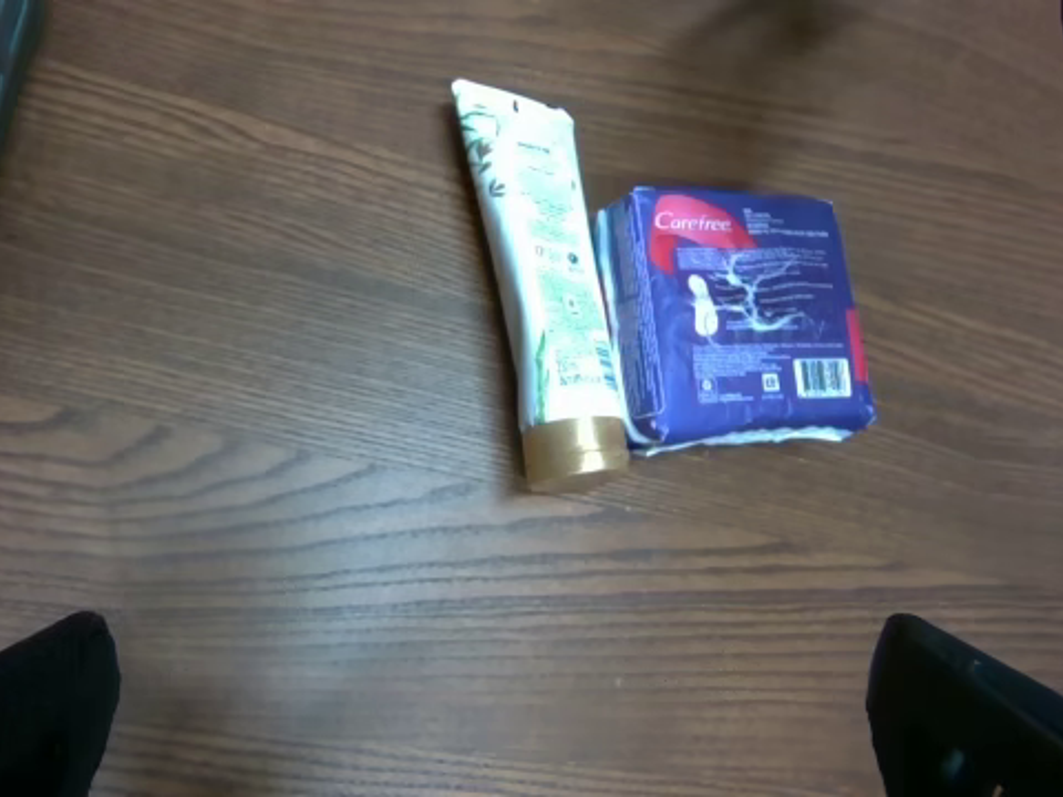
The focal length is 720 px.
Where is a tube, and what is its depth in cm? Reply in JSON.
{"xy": [539, 291], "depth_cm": 33.3}
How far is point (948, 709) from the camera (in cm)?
7.6
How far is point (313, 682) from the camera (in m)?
0.308
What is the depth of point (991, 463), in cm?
43.3
